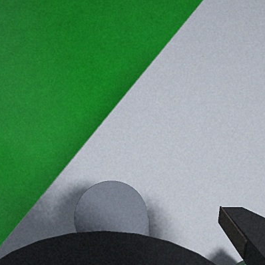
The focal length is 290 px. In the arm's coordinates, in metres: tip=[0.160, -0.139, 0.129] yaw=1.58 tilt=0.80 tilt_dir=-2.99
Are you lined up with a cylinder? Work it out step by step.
Cylinder: at (111, 209)
Spot straight below the gripper: (114, 231)
Error right in the picture ≈ -0.002 m
Error up in the picture ≈ 0.011 m
Picture right, in the arm's axes = (cos(yaw), sin(yaw)) = (cos(1.58), sin(1.58)) = (-0.009, 1.000)
Picture up, in the arm's axes = (-sin(yaw), cos(yaw)) = (-1.000, -0.009)
Move = error right × picture right + error up × picture up = -0.002 × (-0.009, 1.000) + 0.011 × (-1.000, -0.009) = (-0.011, -0.002) m
Target = tip + move = (0.160, -0.139) + (-0.011, -0.002) = (0.149, -0.141) m
Distance to move = √((-0.011)² + (-0.002)²) = 0.011 m
Lined up (within 0.02 m)? 0.011 < 0.02, so yes
